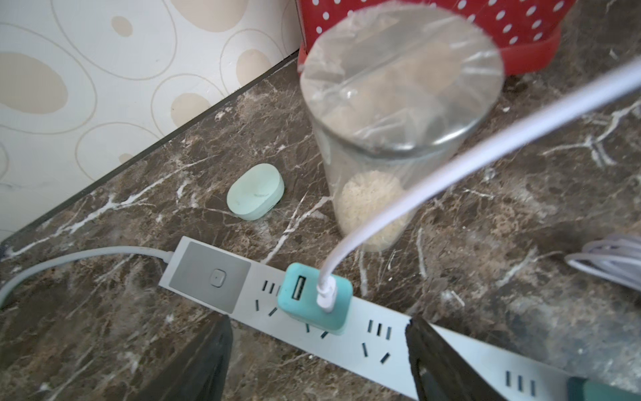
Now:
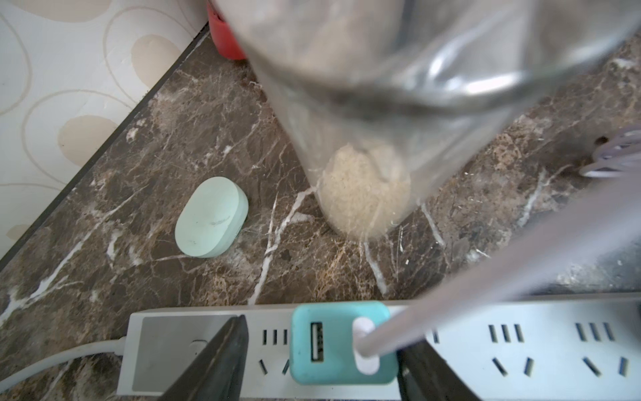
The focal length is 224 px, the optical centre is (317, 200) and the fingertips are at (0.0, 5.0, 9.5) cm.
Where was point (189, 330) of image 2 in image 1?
[216, 261]
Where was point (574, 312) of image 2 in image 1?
[509, 362]
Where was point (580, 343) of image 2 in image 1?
[503, 386]
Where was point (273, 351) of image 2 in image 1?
[267, 297]
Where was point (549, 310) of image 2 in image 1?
[487, 352]
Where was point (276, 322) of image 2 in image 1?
[276, 278]
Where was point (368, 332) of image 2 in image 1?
[331, 286]
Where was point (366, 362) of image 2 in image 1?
[324, 299]
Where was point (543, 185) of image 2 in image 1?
[530, 261]
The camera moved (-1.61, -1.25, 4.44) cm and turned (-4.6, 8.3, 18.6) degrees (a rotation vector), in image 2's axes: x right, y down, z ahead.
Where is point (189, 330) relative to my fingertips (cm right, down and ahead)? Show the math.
Same point in image 1: (216, 261)
Lens distortion: small
Without the rotation = (216, 261) rotated by (4.6, -8.3, -18.6) degrees = (202, 281)
Disparity in y = 281 − 330 = -49 px
Pixels from centre = 281 − 200 = 81 px
Depth = (focal length × move down − pixels from centre × move ahead) ÷ disparity = (224 × (-1.25) − 81 × 4.44) ÷ (-49) = (-280 − 359.64) ÷ (-49) = -639.64 ÷ (-49) = 13.1 cm
Right of the camera ≈ -7.5 cm
Down from the camera ≈ 7.1 cm
Offset = (right, down, depth) − fingertips = (-7.5, 7.1, 13.1) − (0.0, 5.0, 9.5) = (-7.5, 2.1, 3.6) cm
Between the fingers? no
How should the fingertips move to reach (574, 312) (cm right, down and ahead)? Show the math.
Same point in image 1: (509, 362)
Lens distortion: small
Without the rotation = (509, 362) rotated by (4.6, -8.3, -18.6) degrees = (484, 267)
Disparity in x = 484 − 574 = -90 px
Pixels from centre = 484 − 317 = 167 px
Depth = (focal length × move right − pixels from centre × move ahead) ÷ disparity = (224 × (-1.61) − 167 × 4.44) ÷ (-90) = (-360.64 − 741.48) ÷ (-90) = -1102.12 ÷ (-90) = 12.2 cm
Right of the camera ≈ 14.0 cm
Down from the camera ≈ 5.7 cm
Offset = (right, down, depth) − fingertips = (14.0, 5.7, 12.2) − (0.0, 5.0, 9.5) = (14.0, 0.7, 2.7) cm
Between the fingers? no
